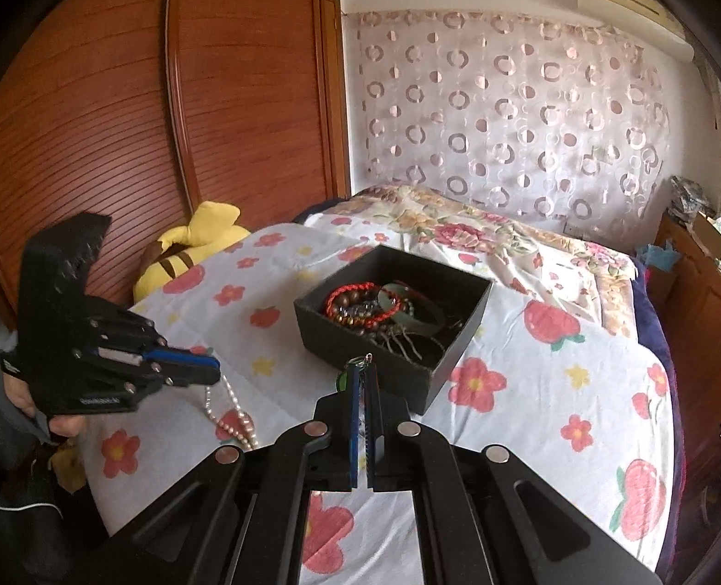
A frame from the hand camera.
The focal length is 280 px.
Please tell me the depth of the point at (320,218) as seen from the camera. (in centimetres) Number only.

109.9

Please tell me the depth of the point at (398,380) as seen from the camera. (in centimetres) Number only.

18.8

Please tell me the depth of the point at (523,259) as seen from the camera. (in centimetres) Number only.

86.4

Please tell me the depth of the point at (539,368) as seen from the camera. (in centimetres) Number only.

22.3

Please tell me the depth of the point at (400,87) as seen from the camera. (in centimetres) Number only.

164.7

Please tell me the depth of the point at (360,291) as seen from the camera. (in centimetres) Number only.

27.9

